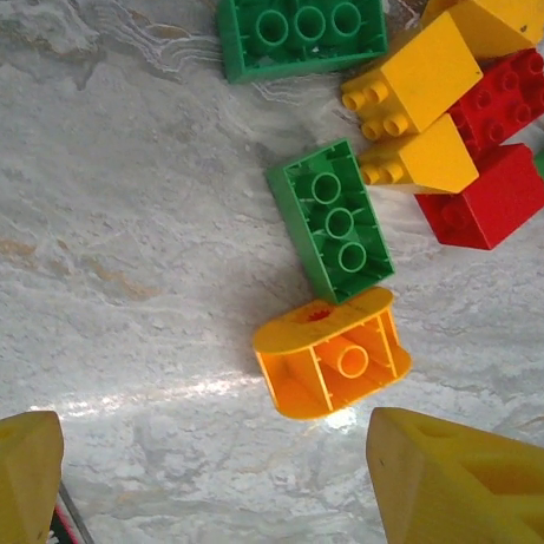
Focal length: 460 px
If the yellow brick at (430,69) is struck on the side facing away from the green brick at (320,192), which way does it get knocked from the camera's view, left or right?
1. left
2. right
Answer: 1. left
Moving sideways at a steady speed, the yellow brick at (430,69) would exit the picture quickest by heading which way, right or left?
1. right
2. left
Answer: 1. right
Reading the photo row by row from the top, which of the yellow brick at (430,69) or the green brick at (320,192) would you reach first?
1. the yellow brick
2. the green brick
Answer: 1. the yellow brick
